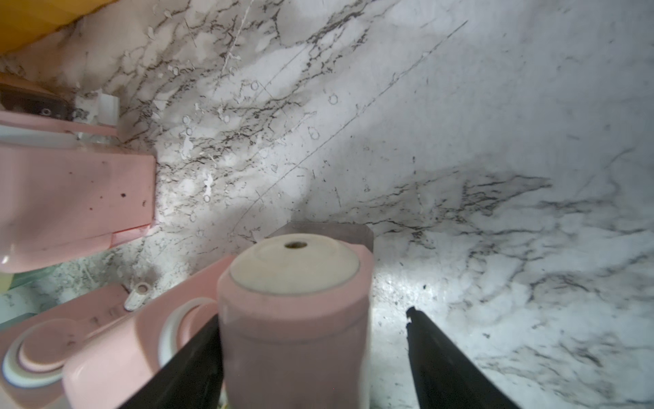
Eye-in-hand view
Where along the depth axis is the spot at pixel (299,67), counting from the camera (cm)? Looks like 14.4 centimetres.
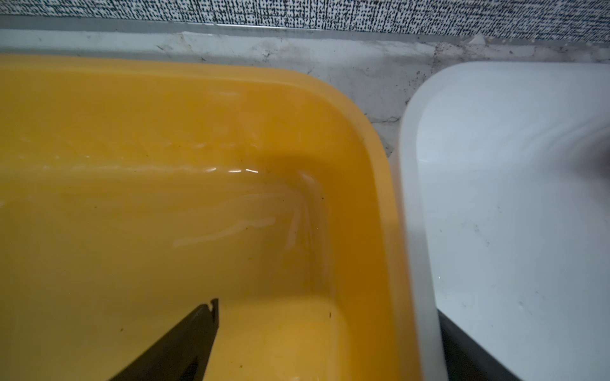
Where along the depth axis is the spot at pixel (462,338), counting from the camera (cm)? Looks like 7.2 centimetres.
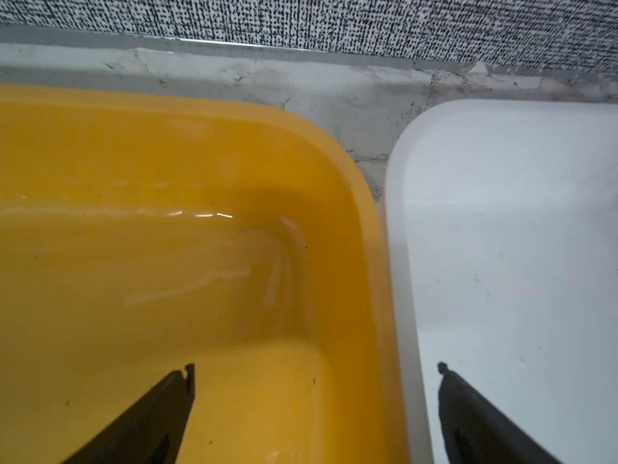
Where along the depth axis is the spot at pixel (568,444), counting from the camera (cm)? Looks like 15.3 centimetres.
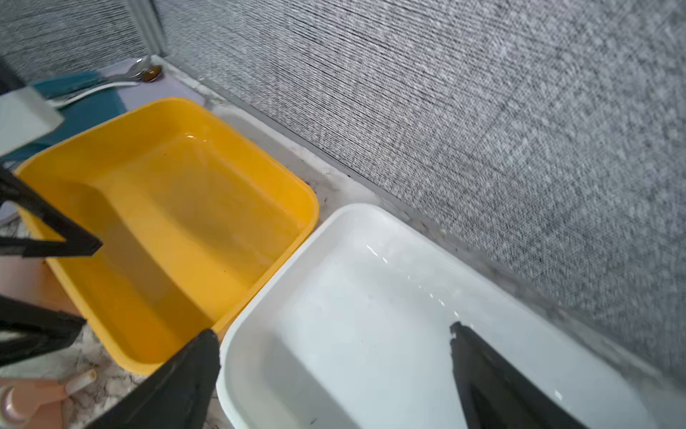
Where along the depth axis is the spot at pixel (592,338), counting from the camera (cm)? Looks like 31.2 centimetres.
